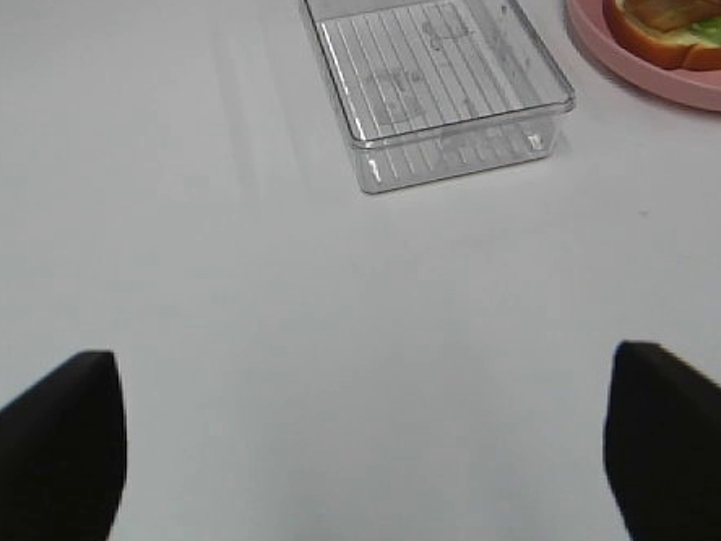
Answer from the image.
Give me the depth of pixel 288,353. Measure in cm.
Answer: 41.3 cm
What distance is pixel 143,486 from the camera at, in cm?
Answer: 37.5 cm
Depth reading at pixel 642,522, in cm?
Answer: 11.3 cm
